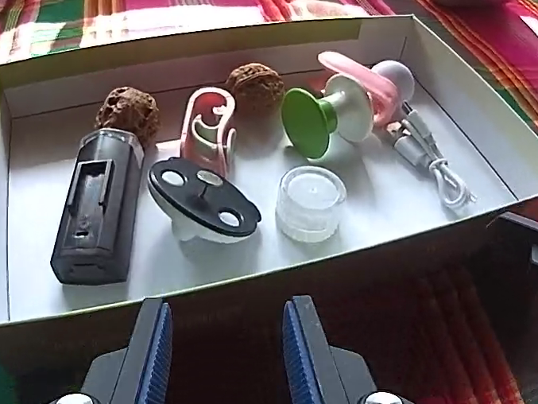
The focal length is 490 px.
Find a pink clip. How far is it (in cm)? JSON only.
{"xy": [209, 111], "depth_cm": 23.2}
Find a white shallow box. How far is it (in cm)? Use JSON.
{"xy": [32, 320], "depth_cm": 12.8}
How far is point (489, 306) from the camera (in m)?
0.18
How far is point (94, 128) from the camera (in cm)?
23.9
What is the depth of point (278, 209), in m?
0.20
